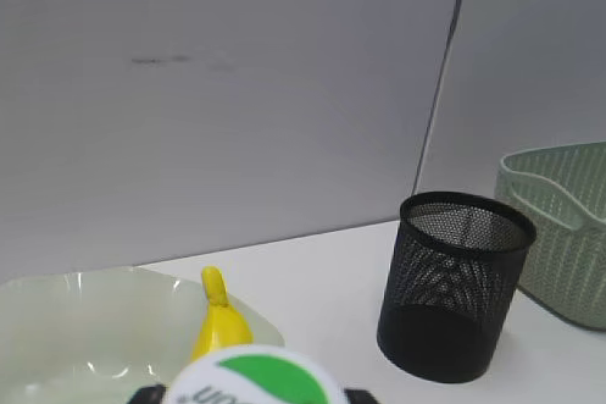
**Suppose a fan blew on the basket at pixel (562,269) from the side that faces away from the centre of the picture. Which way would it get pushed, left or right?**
left

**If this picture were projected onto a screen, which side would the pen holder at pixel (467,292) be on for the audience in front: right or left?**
right

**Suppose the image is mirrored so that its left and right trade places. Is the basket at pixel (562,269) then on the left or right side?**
left

